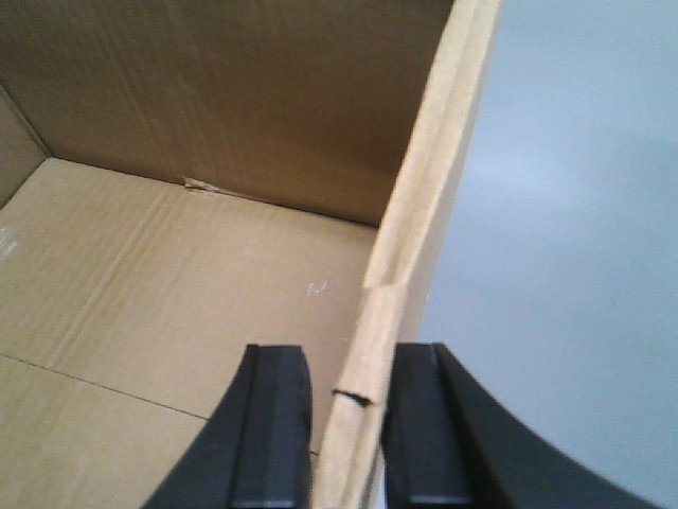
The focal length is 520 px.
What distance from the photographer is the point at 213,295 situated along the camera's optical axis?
323mm

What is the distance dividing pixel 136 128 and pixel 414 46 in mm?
195

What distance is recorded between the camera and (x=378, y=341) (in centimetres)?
9.1

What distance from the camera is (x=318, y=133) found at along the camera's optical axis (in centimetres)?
29.0

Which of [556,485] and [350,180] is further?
[350,180]

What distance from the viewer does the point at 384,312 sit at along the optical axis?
93 millimetres

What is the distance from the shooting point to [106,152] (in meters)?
0.360

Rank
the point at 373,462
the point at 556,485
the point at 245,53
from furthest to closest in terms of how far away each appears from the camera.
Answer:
the point at 245,53, the point at 373,462, the point at 556,485

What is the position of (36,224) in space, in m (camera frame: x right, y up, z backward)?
(-0.210, 0.009, -0.366)

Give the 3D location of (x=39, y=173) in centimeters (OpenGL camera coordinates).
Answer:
(-21.7, 4.6, -38.3)

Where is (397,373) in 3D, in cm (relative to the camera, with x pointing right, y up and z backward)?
(1.1, -2.5, -9.7)

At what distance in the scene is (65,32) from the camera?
0.900 feet

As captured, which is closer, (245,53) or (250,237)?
(245,53)

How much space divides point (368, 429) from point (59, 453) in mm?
263

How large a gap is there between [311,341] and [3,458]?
6.73 inches

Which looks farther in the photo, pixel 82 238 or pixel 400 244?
pixel 82 238

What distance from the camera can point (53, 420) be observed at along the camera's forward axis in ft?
0.951

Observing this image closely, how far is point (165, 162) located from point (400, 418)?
0.302 meters

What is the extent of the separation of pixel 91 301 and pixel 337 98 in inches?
7.82

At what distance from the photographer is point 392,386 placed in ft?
0.310

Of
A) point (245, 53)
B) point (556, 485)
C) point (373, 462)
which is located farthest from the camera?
point (245, 53)

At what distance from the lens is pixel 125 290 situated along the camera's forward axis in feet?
1.082
